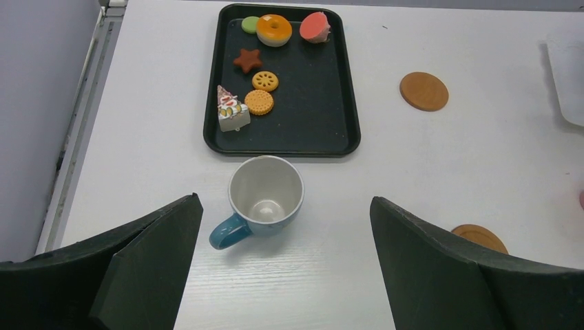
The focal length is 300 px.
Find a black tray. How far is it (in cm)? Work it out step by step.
Position in the image: (330, 103)
Edge pixels: (210, 79), (352, 82)
Size in the image = √((352 − 210)² + (82 − 79)²) = 142 px
Real size ≈ 24.2 cm
Depth = focal length × real size ÷ size in the image = 300 × 24.2 ÷ 142 = 51.1 cm
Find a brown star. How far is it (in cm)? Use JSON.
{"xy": [246, 60], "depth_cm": 52.7}
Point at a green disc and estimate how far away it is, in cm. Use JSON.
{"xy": [250, 24], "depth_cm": 57.8}
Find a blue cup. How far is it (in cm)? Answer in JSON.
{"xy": [265, 192], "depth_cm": 39.6}
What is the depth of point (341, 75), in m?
0.54
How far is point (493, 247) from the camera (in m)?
0.41
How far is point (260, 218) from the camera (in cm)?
40.6
